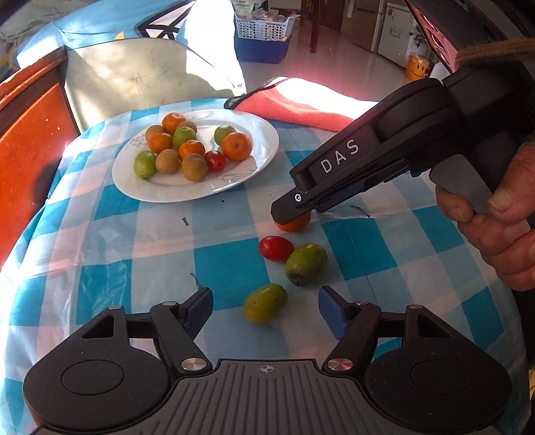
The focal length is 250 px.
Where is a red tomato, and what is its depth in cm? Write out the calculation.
Position in the image: (276, 248)
Opposite edges: (271, 261), (279, 236)
Apparent size = sqrt((279 - 271)^2 + (261 - 236)^2) = 26 px
Actual size: about 2.0 cm
Distance = focal length * actual size / apparent size = 250 * 2.0 / 26 = 19.2 cm
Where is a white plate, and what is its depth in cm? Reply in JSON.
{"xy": [264, 141], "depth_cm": 28.1}
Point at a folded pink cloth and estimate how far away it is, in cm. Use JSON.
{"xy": [294, 104], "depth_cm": 33.0}
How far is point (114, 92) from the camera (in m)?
0.328
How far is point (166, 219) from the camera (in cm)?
22.0
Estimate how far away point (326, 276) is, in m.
0.189
